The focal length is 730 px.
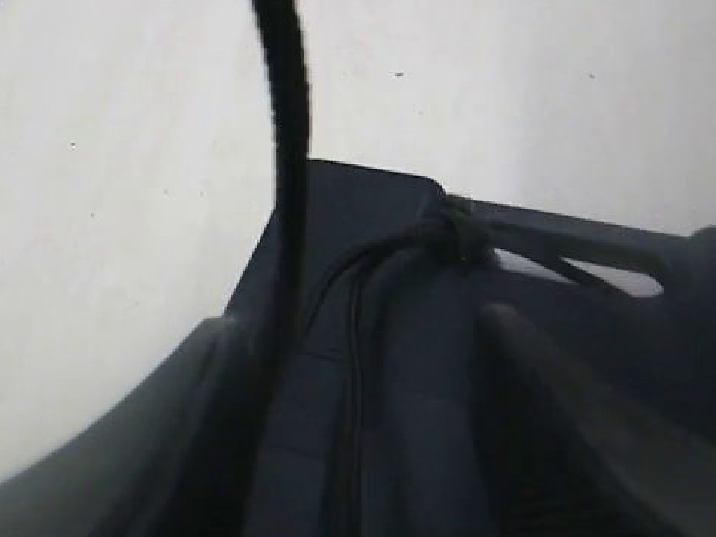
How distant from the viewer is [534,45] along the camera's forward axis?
458mm

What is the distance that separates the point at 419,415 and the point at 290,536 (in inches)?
2.56

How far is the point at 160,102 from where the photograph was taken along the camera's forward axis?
52.5 centimetres

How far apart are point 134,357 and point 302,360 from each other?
0.144 meters

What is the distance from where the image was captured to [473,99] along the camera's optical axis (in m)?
0.450

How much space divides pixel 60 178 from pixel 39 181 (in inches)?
0.65

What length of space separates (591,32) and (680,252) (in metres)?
0.206

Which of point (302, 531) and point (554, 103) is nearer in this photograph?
point (302, 531)

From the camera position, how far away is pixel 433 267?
1.063 ft

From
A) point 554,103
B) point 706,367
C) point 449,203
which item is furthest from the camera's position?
point 554,103

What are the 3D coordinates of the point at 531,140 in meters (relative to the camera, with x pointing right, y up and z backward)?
(0.101, 0.074, -0.423)

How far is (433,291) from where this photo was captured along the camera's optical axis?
1.043ft

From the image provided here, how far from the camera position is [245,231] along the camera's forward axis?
1.454 ft

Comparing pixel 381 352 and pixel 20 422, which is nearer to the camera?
pixel 381 352

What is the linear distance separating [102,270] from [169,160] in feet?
0.286

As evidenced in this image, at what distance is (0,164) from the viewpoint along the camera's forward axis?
53.3cm

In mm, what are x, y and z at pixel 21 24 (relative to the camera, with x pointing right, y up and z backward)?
(-291, 211, -621)

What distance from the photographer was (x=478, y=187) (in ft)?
1.363

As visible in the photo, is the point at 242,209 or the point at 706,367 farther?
the point at 242,209

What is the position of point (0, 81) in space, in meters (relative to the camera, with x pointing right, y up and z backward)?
(-0.289, 0.152, -0.585)

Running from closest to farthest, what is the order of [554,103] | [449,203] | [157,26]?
1. [449,203]
2. [554,103]
3. [157,26]

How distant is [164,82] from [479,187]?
26.0cm

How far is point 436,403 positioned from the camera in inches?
11.47
